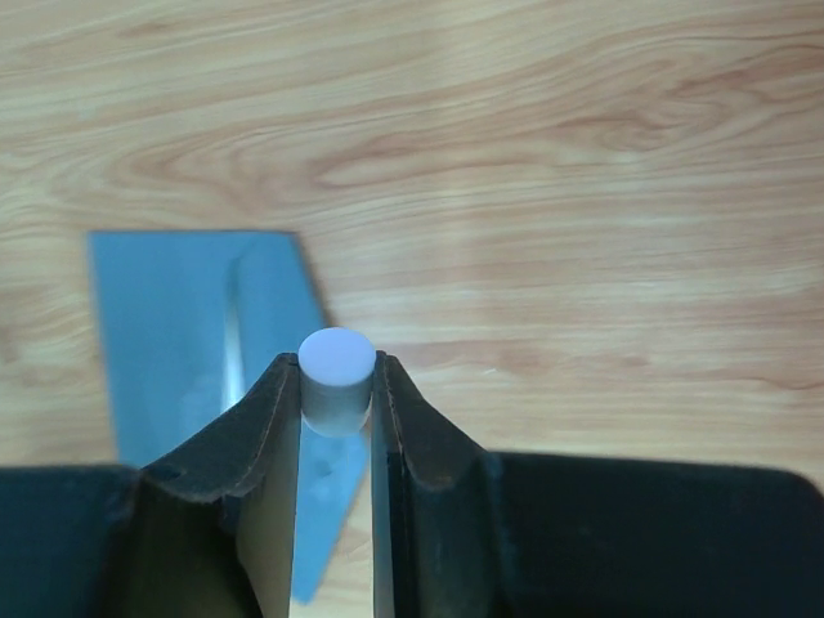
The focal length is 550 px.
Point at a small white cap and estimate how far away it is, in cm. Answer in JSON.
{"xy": [336, 354], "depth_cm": 13.7}
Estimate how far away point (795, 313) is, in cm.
22.2
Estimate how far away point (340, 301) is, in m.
0.280
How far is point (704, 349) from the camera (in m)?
0.235
